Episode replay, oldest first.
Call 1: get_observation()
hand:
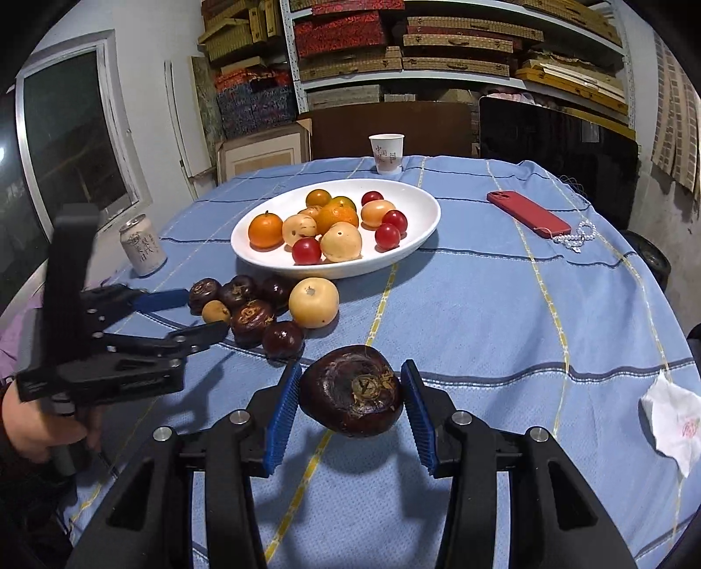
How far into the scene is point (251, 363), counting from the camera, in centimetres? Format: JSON {"answer_cm": 20.3}
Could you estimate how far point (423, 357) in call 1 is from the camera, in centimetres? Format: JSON {"answer_cm": 18.8}
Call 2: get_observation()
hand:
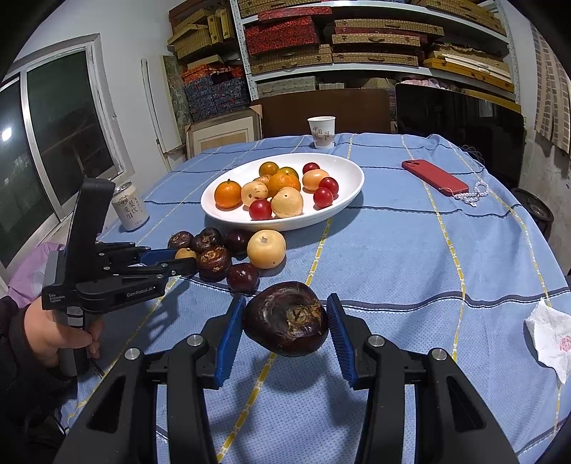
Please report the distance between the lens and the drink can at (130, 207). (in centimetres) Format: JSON {"answer_cm": 35.1}
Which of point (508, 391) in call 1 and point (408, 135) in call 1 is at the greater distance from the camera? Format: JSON {"answer": "point (408, 135) in call 1"}
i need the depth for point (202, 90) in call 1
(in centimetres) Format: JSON {"answer_cm": 110.8}
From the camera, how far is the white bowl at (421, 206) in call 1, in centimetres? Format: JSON {"answer_cm": 32.5}
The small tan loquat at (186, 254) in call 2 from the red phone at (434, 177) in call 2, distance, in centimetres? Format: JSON {"answer_cm": 42.5}
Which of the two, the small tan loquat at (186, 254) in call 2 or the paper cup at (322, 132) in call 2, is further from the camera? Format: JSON {"answer": "paper cup"}
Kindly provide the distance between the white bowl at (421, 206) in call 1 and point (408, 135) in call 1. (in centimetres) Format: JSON {"answer_cm": 107.5}
